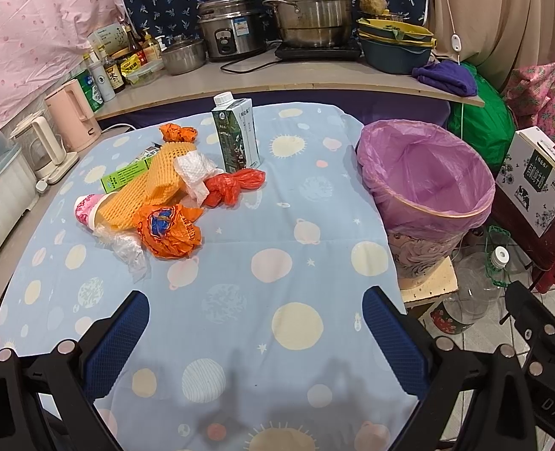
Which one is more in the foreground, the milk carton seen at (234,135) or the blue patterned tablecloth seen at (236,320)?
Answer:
That's the blue patterned tablecloth.
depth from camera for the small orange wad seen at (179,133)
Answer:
The small orange wad seen at (179,133) sits about 0.485 m away.
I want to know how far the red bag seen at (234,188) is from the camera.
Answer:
The depth is 0.361 m.
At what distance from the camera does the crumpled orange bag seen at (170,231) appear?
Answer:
0.298 m.
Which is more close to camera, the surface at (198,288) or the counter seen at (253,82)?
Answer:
I'd say the surface at (198,288).
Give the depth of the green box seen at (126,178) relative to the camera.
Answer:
Roughly 0.382 m.
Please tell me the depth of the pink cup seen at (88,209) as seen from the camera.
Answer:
It's roughly 0.342 m from the lens.
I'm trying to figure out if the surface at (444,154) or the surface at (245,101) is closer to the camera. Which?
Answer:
Should be the surface at (245,101).
